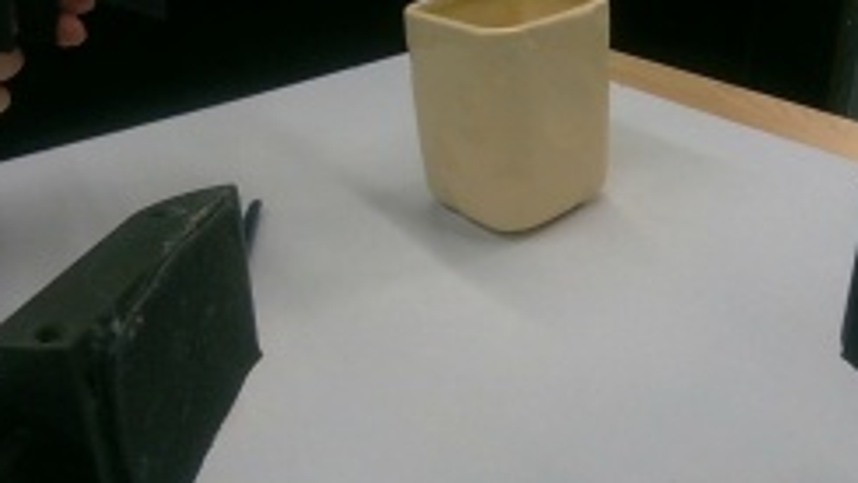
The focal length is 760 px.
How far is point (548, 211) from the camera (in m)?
0.40
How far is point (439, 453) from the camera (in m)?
0.28
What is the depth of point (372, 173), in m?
0.48
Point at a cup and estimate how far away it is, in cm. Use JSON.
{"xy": [506, 36], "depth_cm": 33.8}
